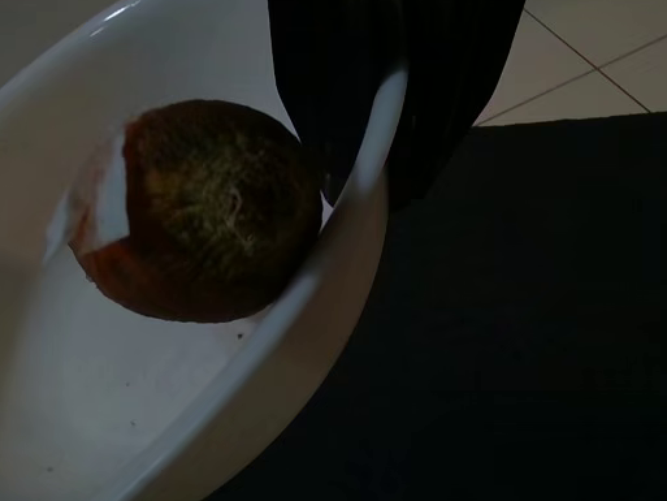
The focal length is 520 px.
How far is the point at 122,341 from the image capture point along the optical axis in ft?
0.457

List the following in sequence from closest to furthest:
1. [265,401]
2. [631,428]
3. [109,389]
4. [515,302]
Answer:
[265,401], [109,389], [631,428], [515,302]

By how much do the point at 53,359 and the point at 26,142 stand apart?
72 millimetres

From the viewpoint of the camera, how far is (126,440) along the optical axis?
0.412ft

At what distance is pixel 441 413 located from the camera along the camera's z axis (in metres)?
0.293

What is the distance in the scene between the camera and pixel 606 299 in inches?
12.34

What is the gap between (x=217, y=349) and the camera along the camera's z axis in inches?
4.64

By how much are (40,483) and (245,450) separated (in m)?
0.083

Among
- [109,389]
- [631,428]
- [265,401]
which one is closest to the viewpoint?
[265,401]

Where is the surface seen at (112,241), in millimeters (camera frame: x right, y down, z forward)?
(-31, -1, 73)

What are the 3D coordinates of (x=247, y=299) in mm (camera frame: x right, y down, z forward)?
(-12, 7, 74)

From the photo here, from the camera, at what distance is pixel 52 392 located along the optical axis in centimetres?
14.3

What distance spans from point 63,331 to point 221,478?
4.02 inches

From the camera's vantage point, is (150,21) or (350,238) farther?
(150,21)

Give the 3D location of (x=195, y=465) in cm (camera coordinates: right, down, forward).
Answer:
(-1.8, 2.8, 6.6)

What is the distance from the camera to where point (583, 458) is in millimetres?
258

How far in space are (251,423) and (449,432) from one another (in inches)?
9.44

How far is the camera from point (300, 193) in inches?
2.91

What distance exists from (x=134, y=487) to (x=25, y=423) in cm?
10.3

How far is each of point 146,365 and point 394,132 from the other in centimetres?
9.4

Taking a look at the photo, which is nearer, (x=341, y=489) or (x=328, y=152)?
(x=328, y=152)

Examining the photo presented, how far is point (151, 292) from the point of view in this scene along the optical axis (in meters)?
0.074

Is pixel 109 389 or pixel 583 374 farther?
pixel 583 374
